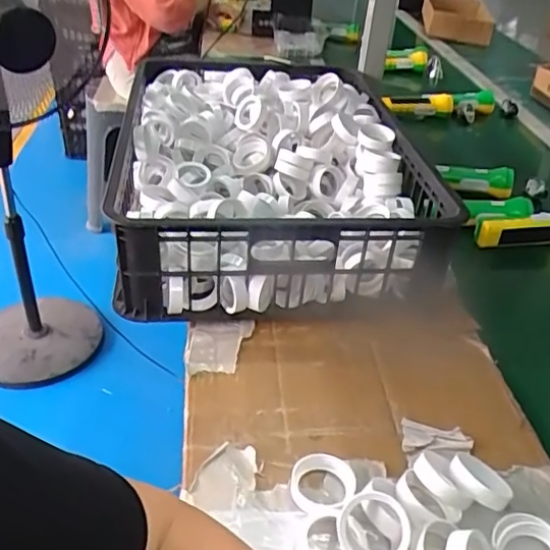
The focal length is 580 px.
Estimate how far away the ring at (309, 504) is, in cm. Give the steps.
Opposite edges: (289, 483), (356, 483)
Real size ~ 5.7 cm
Size in the image = 356 - 289 = 67 px
Depth = focal length * real size / size in the image = 580 * 5.7 / 67 = 49.3 cm
